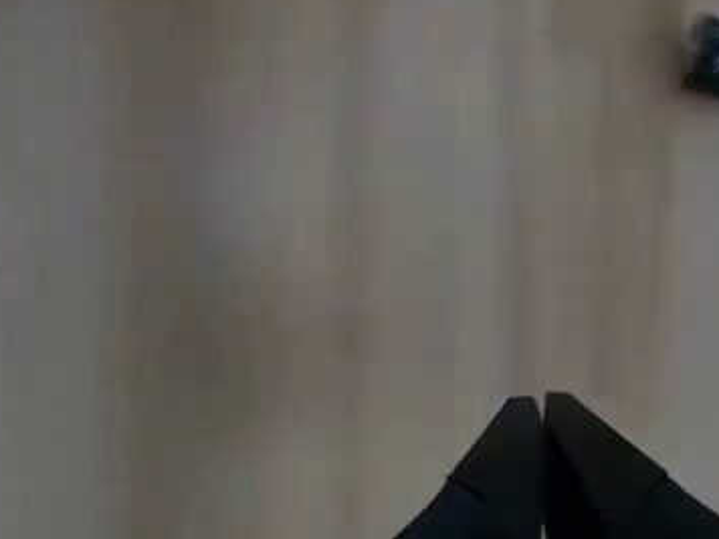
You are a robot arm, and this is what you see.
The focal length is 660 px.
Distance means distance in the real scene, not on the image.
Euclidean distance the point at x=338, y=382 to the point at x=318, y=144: 5.1 centimeters
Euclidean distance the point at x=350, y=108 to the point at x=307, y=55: 1.3 centimeters
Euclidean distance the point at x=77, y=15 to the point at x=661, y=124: 12.2 centimeters
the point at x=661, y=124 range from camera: 13.4 centimeters
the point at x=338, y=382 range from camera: 14.5 centimeters
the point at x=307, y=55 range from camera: 14.1 centimeters
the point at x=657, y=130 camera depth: 13.5 centimeters
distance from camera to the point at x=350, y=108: 14.1 centimeters
